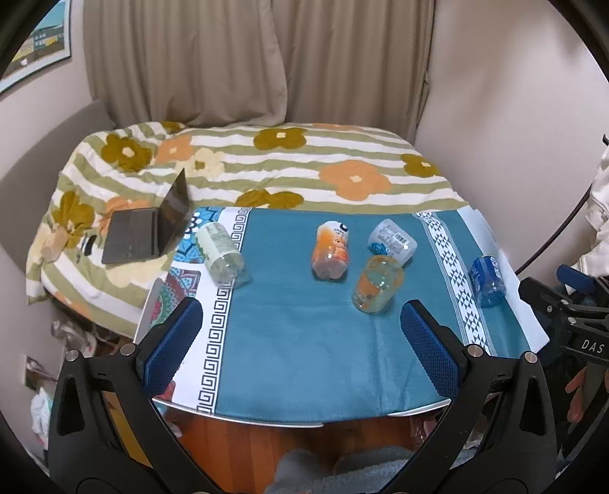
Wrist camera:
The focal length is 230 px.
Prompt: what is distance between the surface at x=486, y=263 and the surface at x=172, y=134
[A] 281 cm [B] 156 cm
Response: B

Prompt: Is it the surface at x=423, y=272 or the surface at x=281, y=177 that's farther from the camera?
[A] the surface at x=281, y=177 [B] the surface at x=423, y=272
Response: A

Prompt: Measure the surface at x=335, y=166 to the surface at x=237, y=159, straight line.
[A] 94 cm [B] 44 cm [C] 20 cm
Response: B

